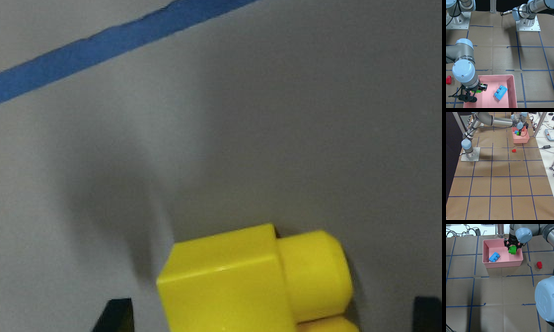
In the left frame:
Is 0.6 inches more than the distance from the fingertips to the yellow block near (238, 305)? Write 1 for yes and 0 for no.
0
